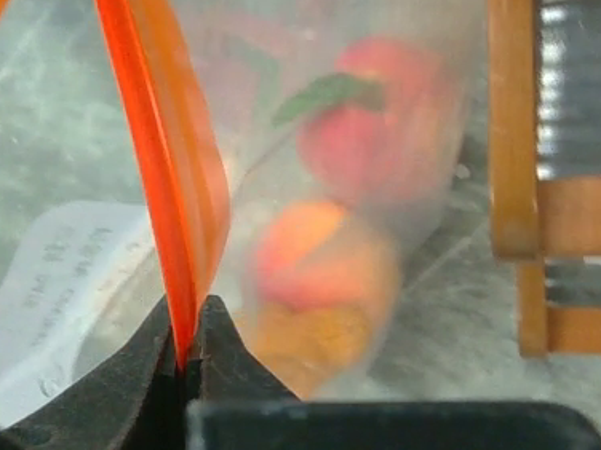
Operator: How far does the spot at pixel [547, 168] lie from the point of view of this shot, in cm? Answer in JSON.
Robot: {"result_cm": 18.5}
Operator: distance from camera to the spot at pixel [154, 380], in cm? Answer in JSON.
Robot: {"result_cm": 9.3}
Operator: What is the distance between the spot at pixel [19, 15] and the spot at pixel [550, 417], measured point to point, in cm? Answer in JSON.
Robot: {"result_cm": 48.0}
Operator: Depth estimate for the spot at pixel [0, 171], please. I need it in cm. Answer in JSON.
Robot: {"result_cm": 44.3}
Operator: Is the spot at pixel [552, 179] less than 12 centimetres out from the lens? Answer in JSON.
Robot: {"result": false}
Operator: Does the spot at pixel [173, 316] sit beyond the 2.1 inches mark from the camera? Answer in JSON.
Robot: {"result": true}
